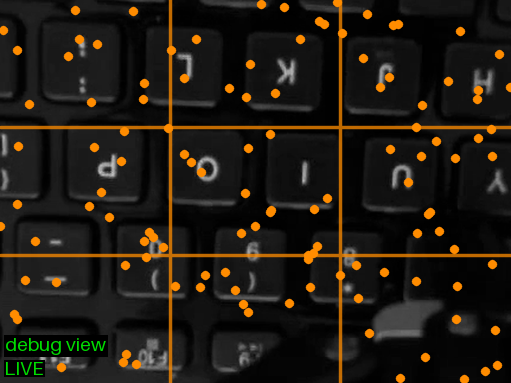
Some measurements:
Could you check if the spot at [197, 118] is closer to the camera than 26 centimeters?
Yes
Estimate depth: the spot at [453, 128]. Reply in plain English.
The depth is 16.6 centimeters.
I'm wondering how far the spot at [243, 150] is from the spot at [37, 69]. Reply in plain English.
Roughly 4.1 centimeters in a straight line.
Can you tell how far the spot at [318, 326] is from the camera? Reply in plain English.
Its depth is about 17.3 centimeters.
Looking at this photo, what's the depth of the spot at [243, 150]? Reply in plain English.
Maybe 16.4 centimeters.
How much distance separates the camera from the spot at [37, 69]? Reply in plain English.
Close to 16.3 centimeters.
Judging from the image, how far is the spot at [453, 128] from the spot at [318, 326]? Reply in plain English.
roughly 4.7 centimeters
